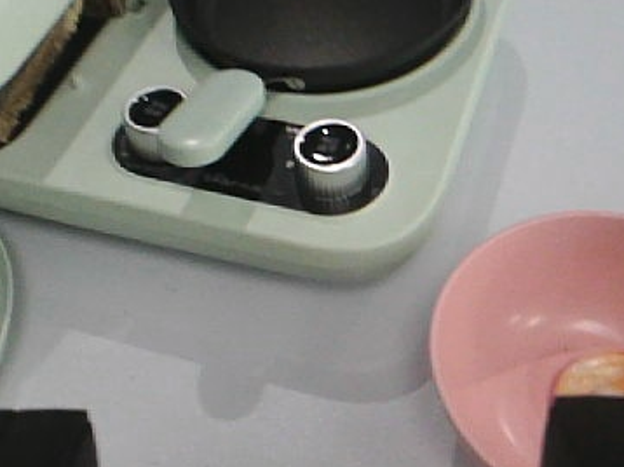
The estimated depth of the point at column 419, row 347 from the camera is thirty-nine centimetres.
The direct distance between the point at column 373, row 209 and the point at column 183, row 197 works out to nine centimetres.
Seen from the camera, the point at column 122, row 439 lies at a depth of thirty-eight centimetres.
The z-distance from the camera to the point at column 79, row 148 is forty-one centimetres.
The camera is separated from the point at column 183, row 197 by thirty-eight centimetres.
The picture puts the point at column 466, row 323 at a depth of thirty-five centimetres.
